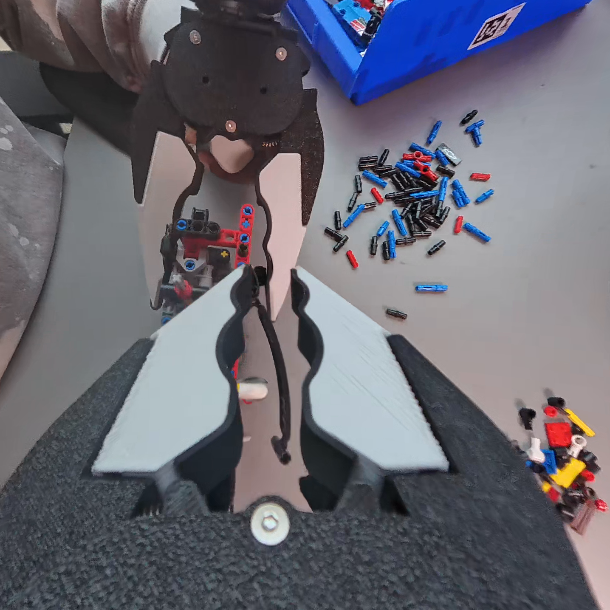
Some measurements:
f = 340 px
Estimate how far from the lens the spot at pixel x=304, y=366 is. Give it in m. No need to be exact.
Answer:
That's 0.28 m.
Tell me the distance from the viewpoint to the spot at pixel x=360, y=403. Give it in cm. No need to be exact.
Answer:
The depth is 8 cm.
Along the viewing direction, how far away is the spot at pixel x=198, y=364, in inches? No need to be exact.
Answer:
Roughly 3 in.
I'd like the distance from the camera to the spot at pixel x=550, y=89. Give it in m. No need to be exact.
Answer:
The camera is 0.35 m from the spot at pixel x=550, y=89.
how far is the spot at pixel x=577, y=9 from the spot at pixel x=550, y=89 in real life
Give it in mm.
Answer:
It's about 103 mm.
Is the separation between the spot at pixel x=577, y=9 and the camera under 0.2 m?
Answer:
No
